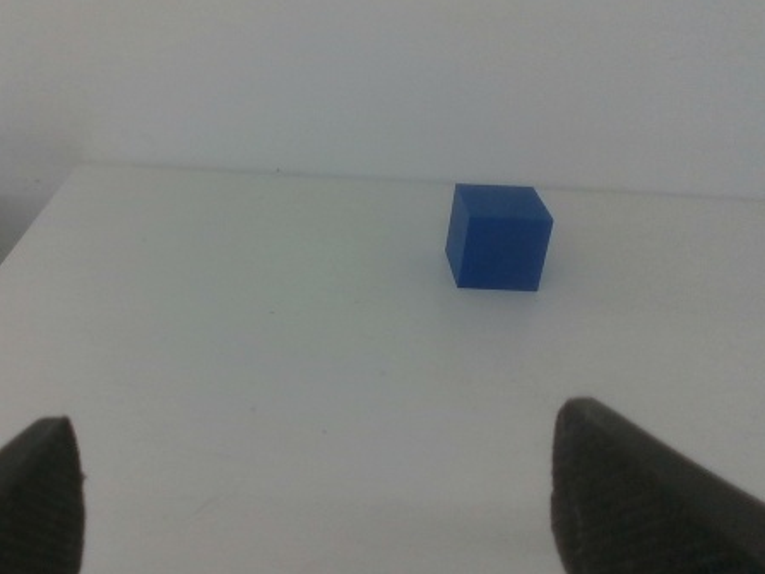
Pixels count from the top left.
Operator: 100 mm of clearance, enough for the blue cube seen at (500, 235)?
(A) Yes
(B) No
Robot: (A)
